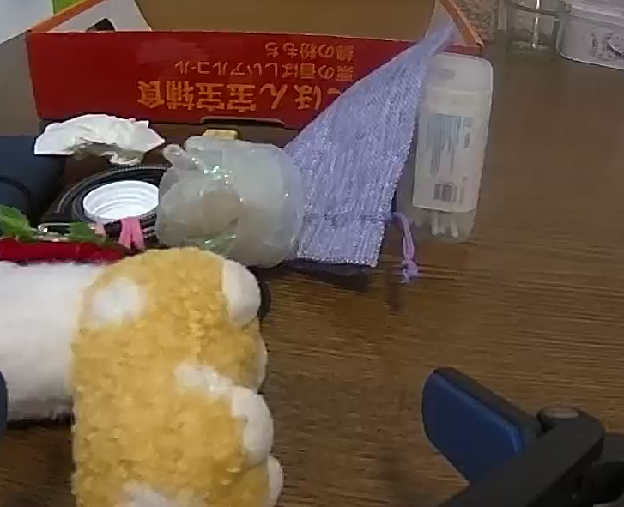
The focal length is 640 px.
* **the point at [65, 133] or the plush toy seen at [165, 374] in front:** plush toy seen at [165, 374]
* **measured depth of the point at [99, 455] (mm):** 152
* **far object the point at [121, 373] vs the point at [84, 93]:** point at [84, 93]
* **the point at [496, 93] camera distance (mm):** 548
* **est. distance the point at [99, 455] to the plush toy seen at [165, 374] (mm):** 28
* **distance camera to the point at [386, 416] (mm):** 229
